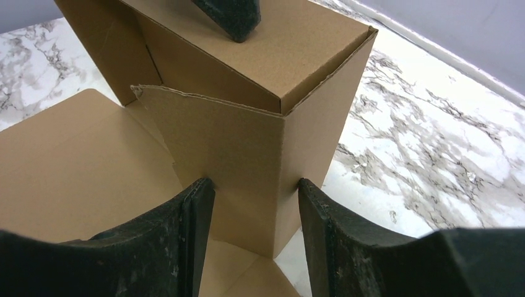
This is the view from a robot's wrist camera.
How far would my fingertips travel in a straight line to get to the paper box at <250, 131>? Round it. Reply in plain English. The paper box at <250, 131> is 6 cm away.
